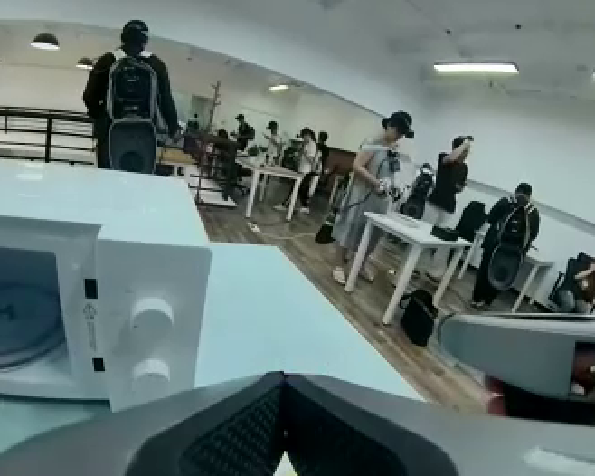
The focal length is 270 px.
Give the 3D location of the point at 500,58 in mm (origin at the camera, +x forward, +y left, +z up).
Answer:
(3173, -3073, 2702)

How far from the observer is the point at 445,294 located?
2.946m

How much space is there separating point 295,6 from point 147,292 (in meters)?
4.720

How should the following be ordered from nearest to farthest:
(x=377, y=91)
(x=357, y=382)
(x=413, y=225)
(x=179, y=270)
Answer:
(x=179, y=270) → (x=357, y=382) → (x=413, y=225) → (x=377, y=91)

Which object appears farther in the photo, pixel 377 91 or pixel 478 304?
pixel 377 91

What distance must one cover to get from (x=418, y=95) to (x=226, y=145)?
3.931 meters

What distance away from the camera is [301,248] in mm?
3182

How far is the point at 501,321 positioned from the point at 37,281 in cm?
60.1

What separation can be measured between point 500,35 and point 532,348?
4.601 m

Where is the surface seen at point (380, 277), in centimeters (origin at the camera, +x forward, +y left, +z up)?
(296.5, -92.8, -44.2)

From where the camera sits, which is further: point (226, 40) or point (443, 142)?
point (443, 142)

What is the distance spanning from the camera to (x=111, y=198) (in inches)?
10.64

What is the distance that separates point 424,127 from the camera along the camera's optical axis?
17.116ft

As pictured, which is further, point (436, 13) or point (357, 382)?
point (436, 13)

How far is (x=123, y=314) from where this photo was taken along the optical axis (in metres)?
0.207

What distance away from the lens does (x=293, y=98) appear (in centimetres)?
494.6

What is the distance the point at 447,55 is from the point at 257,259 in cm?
499.6

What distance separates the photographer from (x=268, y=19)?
3.320 m

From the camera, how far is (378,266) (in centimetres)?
326.6

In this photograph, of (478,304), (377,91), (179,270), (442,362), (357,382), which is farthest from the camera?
(377,91)

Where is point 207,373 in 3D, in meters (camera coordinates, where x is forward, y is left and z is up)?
(0.388, 0.141, -0.213)

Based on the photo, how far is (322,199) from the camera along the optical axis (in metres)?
5.097

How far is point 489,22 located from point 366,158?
2841 mm
